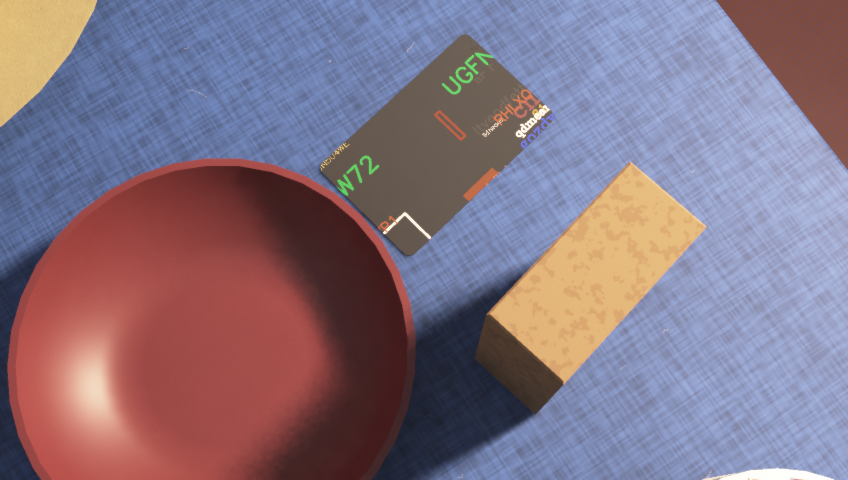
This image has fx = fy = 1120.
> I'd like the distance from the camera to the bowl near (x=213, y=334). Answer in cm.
44.0 cm
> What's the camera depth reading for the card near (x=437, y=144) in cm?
46.3 cm
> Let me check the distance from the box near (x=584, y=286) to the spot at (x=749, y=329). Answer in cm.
12.3 cm
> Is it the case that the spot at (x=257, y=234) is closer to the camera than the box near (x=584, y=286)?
No
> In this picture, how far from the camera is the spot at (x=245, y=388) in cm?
43.5 cm
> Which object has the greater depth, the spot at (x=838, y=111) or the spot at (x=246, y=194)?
The spot at (x=838, y=111)
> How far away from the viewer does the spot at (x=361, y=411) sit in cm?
42.1 cm
